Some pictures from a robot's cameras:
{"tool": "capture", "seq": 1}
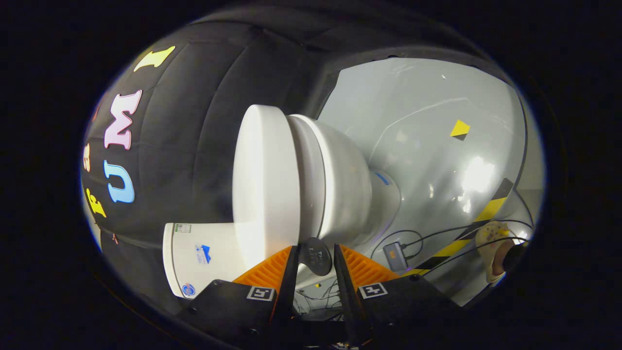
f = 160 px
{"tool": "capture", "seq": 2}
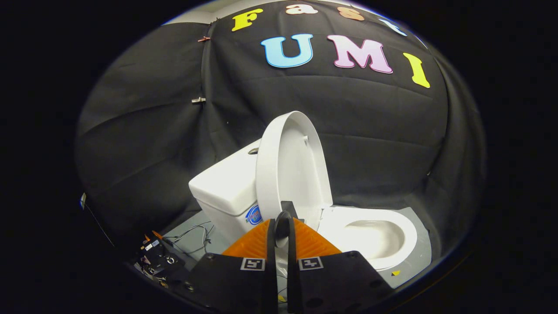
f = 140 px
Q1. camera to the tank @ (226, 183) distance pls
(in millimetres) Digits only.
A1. 188

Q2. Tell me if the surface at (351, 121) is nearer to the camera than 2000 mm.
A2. Yes

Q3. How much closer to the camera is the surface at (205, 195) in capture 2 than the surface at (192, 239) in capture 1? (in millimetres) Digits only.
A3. 179

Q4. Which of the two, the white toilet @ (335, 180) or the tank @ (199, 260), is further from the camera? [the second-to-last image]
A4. tank

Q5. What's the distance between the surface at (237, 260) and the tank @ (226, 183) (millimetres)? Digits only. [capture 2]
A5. 139

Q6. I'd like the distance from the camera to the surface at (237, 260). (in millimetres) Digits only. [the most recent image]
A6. 64

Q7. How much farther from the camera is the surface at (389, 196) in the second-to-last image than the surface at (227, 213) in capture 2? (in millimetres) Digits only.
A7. 181

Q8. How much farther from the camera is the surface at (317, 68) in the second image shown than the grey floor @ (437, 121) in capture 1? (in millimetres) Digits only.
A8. 289

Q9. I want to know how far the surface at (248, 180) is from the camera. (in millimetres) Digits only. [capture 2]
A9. 189

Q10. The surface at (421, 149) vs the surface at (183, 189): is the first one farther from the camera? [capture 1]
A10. No

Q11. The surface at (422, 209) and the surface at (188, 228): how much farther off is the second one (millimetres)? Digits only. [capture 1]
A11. 53

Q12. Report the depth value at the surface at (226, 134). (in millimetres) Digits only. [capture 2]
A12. 951

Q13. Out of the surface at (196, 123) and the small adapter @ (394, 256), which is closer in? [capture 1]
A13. small adapter @ (394, 256)

